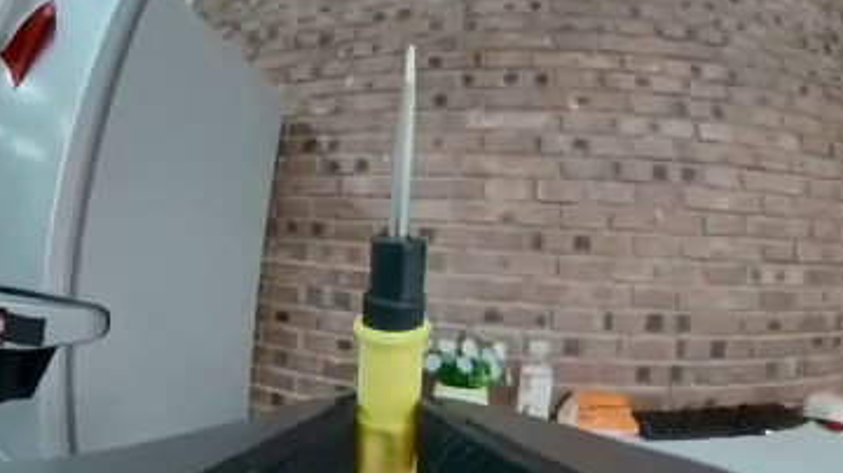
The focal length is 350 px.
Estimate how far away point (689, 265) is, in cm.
68.4
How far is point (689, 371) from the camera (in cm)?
64.8
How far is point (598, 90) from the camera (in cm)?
79.2
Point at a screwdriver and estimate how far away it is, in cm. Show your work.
Position in the image: (394, 331)
Endpoints: (363, 305), (424, 305)
Size in pixels = 424 - 363 = 61 px
True size ≈ 1.8 cm
Depth = focal length × true size / size in pixels = 350 × 1.8 / 61 = 10.3 cm
